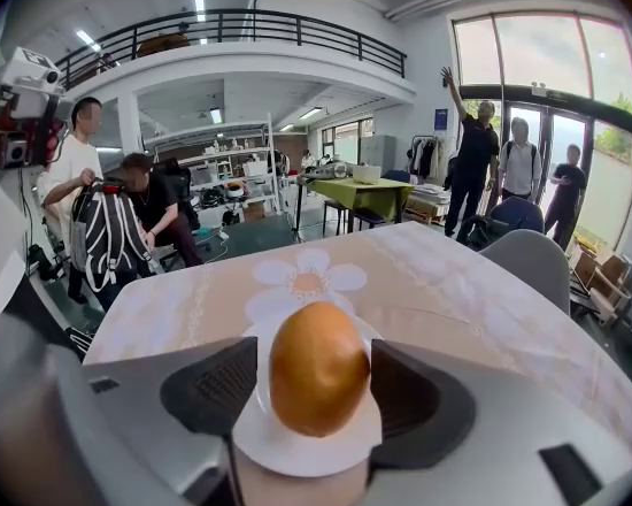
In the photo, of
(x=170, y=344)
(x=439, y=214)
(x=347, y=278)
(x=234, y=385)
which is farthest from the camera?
(x=439, y=214)

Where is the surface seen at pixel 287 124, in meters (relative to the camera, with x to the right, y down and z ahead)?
(-0.976, -4.481, 5.257)

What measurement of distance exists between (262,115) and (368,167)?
5501 millimetres

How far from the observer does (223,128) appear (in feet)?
7.15

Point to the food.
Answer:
(316, 367)

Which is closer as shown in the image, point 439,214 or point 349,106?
point 439,214

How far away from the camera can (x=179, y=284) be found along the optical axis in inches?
9.74

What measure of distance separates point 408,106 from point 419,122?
55.8cm

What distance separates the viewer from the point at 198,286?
0.24 metres

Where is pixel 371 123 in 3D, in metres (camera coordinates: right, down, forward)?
(1.640, -3.832, 4.344)

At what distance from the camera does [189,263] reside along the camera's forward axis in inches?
52.88

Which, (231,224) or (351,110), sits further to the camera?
(351,110)

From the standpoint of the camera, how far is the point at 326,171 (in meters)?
1.52

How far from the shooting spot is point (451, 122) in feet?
8.00

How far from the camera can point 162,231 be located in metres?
1.18

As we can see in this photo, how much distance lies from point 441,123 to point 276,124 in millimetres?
5270

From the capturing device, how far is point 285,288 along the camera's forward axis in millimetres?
239

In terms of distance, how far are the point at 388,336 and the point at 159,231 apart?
5.244ft
